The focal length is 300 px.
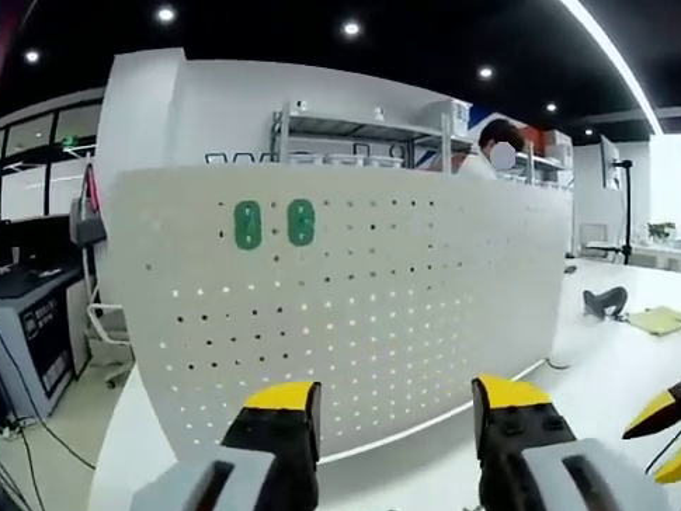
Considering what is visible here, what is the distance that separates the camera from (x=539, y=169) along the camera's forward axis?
3658 mm

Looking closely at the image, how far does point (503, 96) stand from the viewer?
337.5 centimetres

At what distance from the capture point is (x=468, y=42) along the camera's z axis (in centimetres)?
234.4

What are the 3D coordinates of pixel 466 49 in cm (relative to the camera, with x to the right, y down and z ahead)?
(129.7, -228.0, 247.5)

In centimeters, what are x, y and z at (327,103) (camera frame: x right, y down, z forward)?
(-17.1, -149.7, 267.6)

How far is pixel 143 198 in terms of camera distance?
0.23 meters

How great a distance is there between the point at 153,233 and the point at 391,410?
0.35m

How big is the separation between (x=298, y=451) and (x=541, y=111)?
5.39 meters

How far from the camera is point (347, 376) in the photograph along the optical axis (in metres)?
0.33

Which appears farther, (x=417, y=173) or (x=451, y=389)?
(x=451, y=389)

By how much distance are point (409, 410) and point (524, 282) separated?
284 mm

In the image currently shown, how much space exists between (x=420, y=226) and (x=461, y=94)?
383.0 cm

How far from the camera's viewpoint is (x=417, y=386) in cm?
37.3

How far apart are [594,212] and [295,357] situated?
5.62 meters

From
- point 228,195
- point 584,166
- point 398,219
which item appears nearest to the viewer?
point 228,195

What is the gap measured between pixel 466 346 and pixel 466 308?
6.3 cm

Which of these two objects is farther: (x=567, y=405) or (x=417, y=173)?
(x=567, y=405)

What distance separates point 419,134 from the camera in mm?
2570

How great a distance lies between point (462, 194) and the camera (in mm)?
353

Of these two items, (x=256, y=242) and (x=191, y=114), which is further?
(x=191, y=114)

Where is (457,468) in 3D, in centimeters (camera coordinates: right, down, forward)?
(13.7, 28.3, 29.4)

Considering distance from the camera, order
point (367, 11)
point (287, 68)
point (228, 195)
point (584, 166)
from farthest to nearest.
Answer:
point (584, 166) > point (287, 68) > point (367, 11) > point (228, 195)

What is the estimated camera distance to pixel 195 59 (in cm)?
214.1
